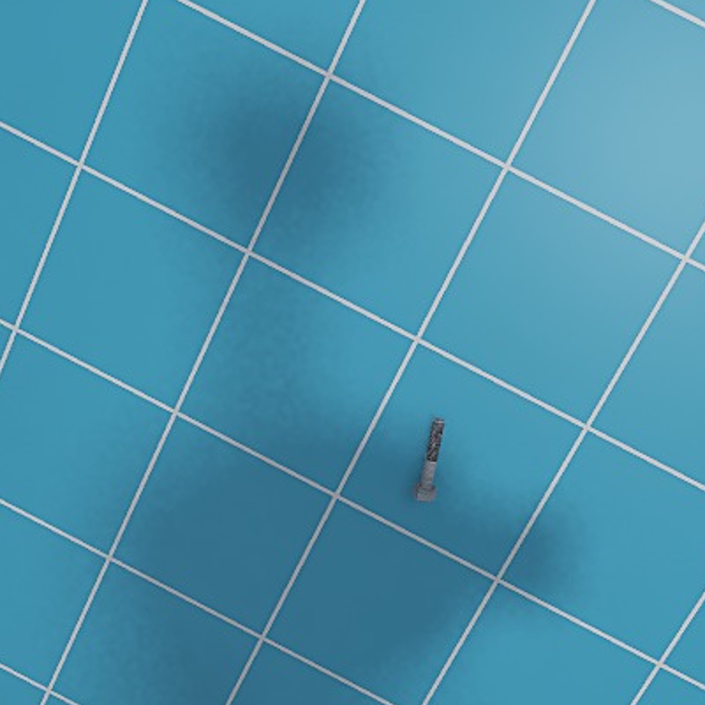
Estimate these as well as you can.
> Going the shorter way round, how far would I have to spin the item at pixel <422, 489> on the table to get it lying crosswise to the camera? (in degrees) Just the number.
80
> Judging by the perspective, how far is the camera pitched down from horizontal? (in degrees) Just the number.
73
